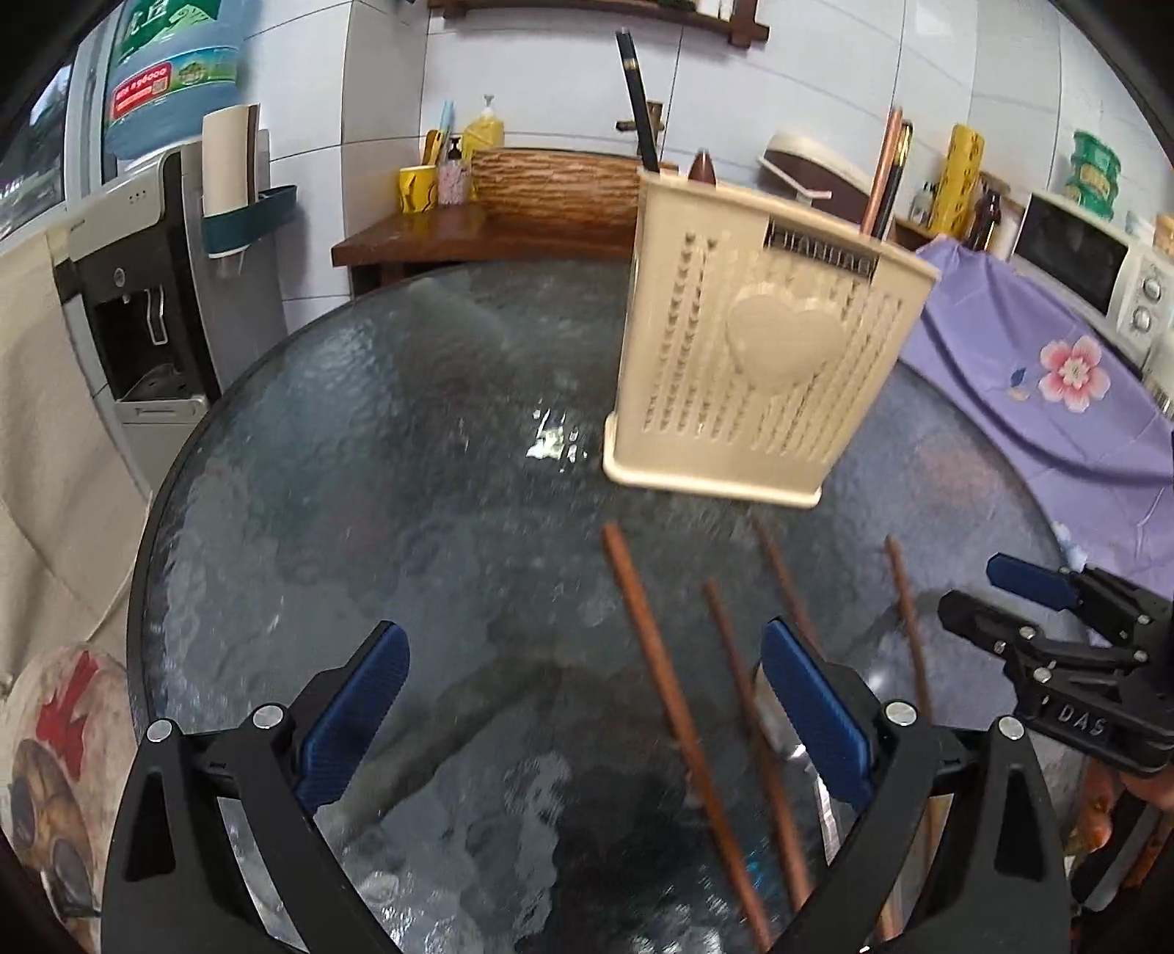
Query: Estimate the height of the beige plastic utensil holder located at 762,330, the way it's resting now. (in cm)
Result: In this pose, the height of the beige plastic utensil holder located at 762,330 is 15.4 centimetres.
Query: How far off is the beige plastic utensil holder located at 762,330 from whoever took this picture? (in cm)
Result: As far as I can tell, the beige plastic utensil holder located at 762,330 is 17.4 centimetres from the camera.
